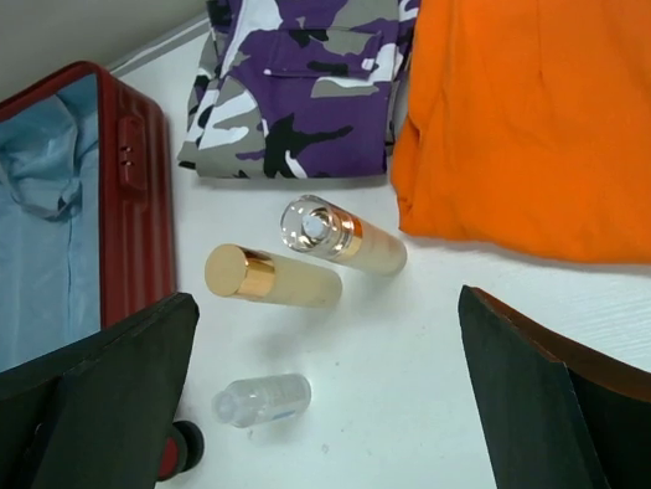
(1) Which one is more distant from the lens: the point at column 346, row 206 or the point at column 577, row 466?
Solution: point at column 346, row 206
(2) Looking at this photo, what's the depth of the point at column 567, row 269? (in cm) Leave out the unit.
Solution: 41.2
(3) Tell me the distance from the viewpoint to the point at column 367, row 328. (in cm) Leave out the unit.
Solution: 48.7
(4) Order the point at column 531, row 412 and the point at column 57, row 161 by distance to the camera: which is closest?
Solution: point at column 531, row 412
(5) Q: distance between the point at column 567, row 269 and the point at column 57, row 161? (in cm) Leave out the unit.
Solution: 65.8
